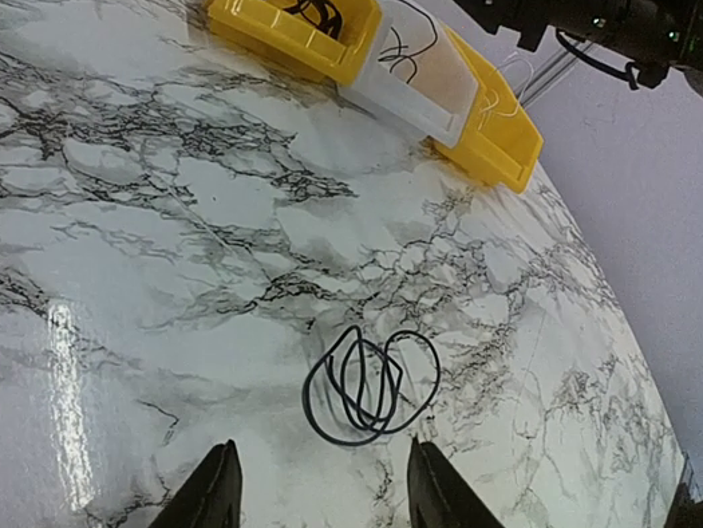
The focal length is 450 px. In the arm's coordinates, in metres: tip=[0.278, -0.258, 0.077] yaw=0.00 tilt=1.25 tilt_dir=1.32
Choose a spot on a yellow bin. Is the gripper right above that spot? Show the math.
Yellow bin: pixel (256, 23)
Going straight down, the gripper lands at: (204, 493)
Gap right in the image ≈ -0.027 m, ignoring height (the point only appears right of the landing spot because of the viewpoint)
Gap up in the image ≈ 0.274 m
Image right, in the arm's axes = (cos(yaw), sin(yaw)) = (cos(0.00), sin(0.00)) = (1.000, 0.000)
Image up, in the arm's axes = (-sin(yaw), cos(yaw)) = (0.000, 1.000)
Move = gap right × image right + gap up × image up = -0.027 × (1.000, 0.000) + 0.274 × (0.000, 1.000) = (-0.027, 0.274) m
New position = tip + move = (0.278, -0.258) + (-0.027, 0.274) = (0.251, 0.016) m
Length of the move = √((-0.027)² + 0.274²) = 0.275 m
Lined up (within 0.02 m)? 0.275 ≥ 0.02, so no
